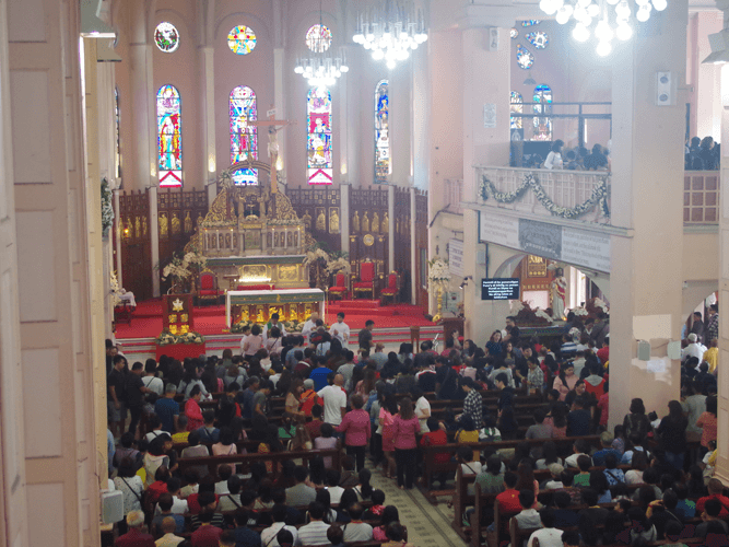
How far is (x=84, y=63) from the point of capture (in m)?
8.35

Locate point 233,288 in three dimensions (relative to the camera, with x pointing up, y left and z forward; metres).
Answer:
(-0.38, 3.41, 24.39)

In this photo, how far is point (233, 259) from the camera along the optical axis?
24517mm

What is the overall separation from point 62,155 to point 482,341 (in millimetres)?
14818

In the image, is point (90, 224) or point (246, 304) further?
point (246, 304)

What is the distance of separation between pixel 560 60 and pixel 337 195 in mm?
7353

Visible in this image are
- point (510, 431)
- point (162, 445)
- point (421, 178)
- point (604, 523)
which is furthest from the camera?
point (421, 178)

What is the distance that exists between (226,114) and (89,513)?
72.3 feet

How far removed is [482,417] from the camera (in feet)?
36.3

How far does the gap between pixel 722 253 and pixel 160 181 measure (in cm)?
1972

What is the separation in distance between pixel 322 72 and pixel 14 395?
19.3m

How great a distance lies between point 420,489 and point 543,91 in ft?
57.1

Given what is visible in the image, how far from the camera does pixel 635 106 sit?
12256 mm

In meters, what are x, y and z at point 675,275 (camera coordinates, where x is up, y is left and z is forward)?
(-0.02, -4.15, 12.46)

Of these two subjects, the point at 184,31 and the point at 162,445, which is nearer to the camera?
the point at 162,445

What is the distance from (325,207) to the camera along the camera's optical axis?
2734 cm

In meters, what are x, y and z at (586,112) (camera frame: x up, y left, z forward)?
(4.35, -5.99, 25.24)

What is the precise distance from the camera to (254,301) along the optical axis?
830 inches

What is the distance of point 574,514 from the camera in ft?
26.0

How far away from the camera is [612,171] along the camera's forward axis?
12859 millimetres

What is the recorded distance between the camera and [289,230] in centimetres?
2540

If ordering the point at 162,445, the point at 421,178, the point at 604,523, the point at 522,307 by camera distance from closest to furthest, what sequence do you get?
the point at 604,523, the point at 162,445, the point at 522,307, the point at 421,178

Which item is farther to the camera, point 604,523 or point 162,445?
point 162,445
